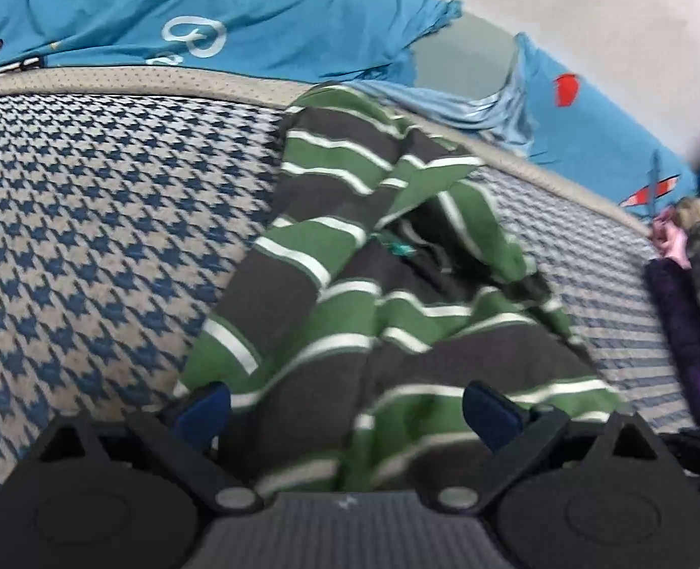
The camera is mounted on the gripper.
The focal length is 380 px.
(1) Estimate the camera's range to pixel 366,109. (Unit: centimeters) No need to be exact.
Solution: Its depth is about 27 cm.
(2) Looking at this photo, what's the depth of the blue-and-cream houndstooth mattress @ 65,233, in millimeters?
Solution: 186 mm or so.
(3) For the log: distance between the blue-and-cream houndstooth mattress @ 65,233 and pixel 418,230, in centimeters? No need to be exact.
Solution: Close to 23 cm.
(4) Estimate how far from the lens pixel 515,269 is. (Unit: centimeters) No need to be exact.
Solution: 23 cm.
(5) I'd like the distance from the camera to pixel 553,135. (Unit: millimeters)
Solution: The camera is 442 mm from pixel 553,135.
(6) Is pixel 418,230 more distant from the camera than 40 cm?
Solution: No
